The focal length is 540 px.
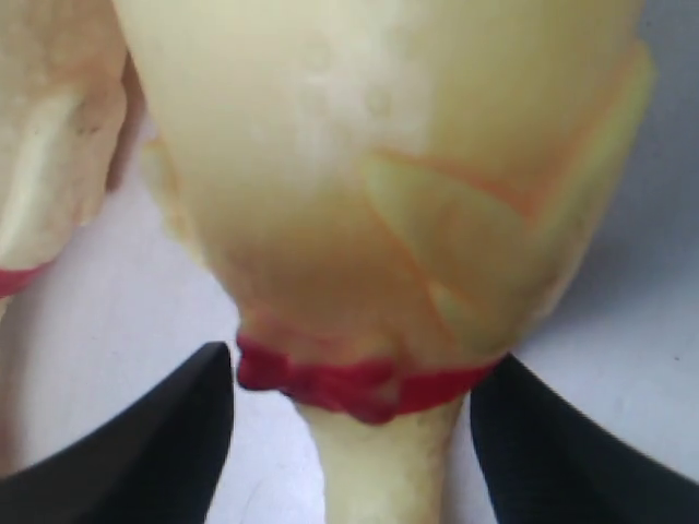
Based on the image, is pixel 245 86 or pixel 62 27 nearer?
pixel 245 86

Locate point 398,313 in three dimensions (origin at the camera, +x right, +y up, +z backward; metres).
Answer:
(0.007, -0.011, -0.075)

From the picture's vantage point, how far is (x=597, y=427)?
8.4 centimetres

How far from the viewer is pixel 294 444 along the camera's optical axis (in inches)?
6.38

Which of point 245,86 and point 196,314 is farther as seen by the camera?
point 196,314

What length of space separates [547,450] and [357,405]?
0.028 metres

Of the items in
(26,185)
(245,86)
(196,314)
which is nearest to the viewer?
(245,86)

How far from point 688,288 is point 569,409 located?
0.055m

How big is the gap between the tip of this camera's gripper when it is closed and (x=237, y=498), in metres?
0.082

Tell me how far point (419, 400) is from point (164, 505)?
1.63 inches

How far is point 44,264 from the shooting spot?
0.137m

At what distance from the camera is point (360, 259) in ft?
0.231

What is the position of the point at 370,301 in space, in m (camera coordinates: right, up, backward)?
(0.003, -0.009, -0.074)

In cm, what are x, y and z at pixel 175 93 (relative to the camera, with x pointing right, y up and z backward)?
(-2.3, 1.9, -7.3)

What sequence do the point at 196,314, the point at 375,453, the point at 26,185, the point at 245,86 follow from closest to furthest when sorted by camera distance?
1. the point at 245,86
2. the point at 375,453
3. the point at 26,185
4. the point at 196,314

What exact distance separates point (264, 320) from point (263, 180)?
0.95 inches

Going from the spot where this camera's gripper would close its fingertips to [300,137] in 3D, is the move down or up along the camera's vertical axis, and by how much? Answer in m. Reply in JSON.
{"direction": "up", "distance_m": 0.044}

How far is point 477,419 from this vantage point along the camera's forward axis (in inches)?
4.43

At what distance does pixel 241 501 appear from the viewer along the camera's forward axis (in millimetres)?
172

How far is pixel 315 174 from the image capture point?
67 mm

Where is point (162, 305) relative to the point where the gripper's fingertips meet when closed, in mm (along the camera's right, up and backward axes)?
(-58, 12, -43)

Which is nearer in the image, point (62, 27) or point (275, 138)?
point (275, 138)

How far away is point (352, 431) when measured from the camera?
90 millimetres

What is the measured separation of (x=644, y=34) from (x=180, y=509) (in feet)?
0.416

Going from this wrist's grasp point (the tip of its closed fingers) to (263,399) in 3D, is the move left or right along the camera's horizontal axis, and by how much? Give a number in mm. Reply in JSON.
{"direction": "left", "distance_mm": 27}

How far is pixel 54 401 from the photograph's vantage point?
18.4cm
